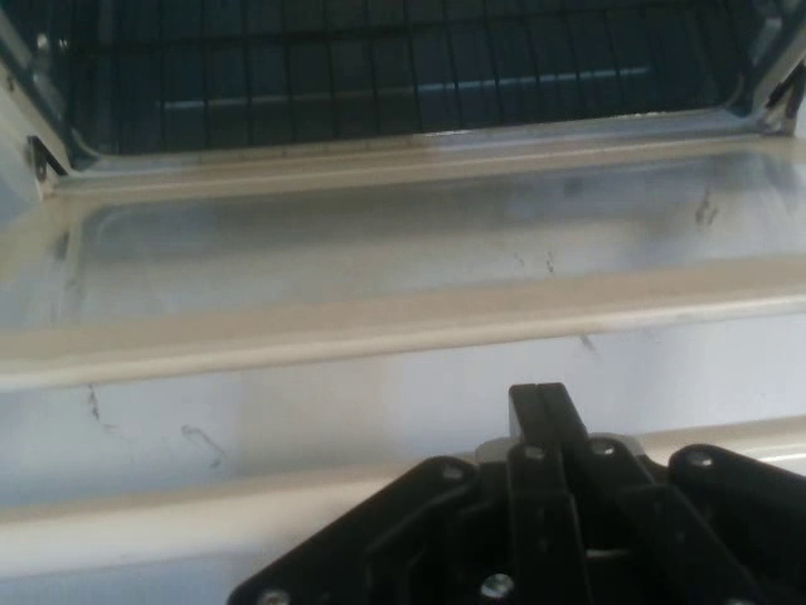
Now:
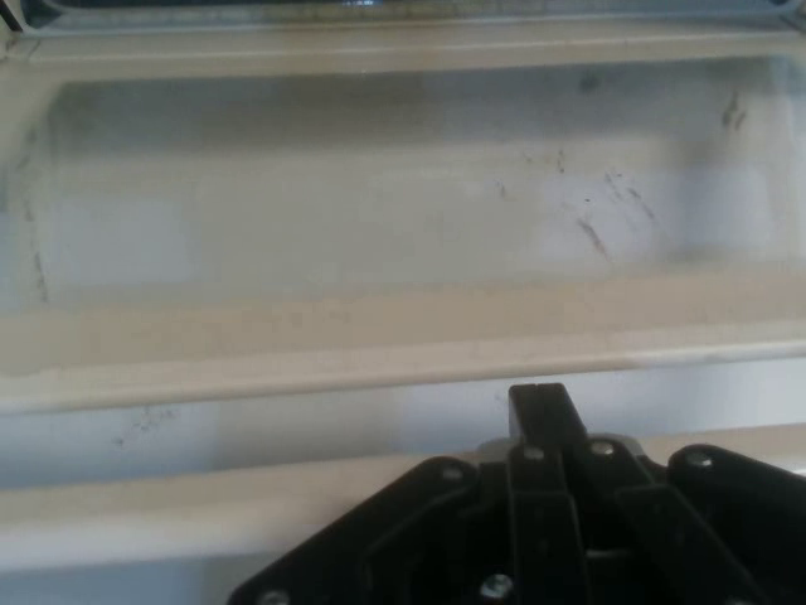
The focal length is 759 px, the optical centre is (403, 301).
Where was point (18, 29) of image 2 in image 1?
[64, 174]
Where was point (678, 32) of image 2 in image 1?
[651, 141]
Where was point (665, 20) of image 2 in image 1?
[638, 133]
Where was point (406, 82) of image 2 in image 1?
[407, 193]
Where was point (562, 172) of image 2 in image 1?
[550, 271]
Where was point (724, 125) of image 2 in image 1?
[697, 222]
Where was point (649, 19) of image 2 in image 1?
[623, 133]
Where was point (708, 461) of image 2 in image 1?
on the gripper
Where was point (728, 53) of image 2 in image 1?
[699, 155]
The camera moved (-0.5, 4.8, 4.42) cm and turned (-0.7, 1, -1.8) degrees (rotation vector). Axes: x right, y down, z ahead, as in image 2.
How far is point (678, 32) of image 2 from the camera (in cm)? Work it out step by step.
Same point in image 1: (651, 141)
Lens distortion: small
With the camera's turn undone = (651, 141) rotated by (0.7, -1, 1.8) degrees = (642, 140)
Parallax in y = 140 − 32 = 108 px
Pixels from centre = 140 − 301 = -161 px
Depth = (focal length × move down − pixels from centre × move ahead) / parallax = (759 × 4.8 − (-161) × 4.42) / 108 = (3643.2 − (-711.62)) / 108 = 4354.82 / 108 = 40.3 cm
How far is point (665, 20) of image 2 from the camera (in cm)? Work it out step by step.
Same point in image 1: (638, 133)
Lens distortion: small
With the camera's turn undone = (638, 133) rotated by (0.7, -1, 1.8) degrees = (629, 131)
Parallax in y = 131 − 20 = 111 px
Pixels from centre = 131 − 301 = -170 px
Depth = (focal length × move down − pixels from centre × move ahead) / parallax = (759 × 4.8 − (-170) × 4.42) / 111 = (3643.2 − (-751.4)) / 111 = 4394.6 / 111 = 39.6 cm
